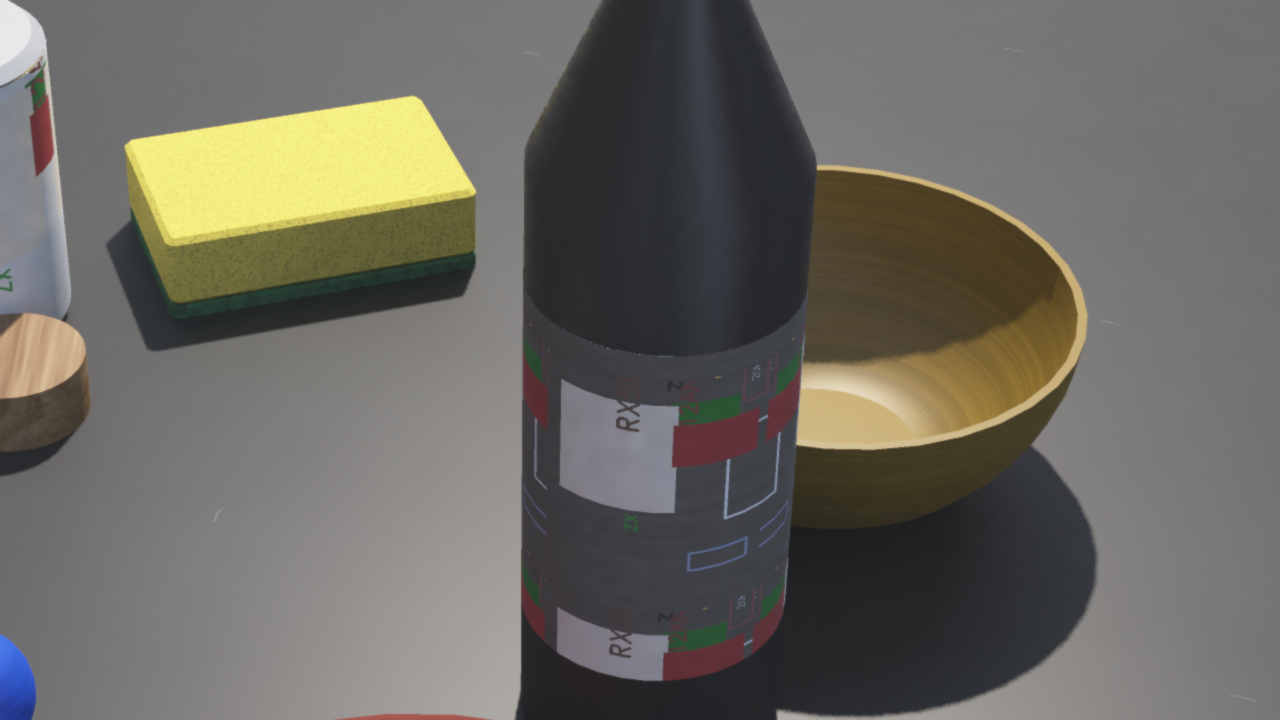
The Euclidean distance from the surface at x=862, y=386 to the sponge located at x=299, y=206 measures 207mm.
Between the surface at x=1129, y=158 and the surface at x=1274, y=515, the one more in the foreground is the surface at x=1274, y=515.
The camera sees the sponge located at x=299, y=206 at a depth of 1007mm.
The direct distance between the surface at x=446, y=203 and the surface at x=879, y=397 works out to 170mm.
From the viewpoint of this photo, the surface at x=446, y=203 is 1017mm away.
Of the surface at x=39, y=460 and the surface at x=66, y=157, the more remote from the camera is the surface at x=66, y=157.
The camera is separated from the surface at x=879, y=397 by 973mm.
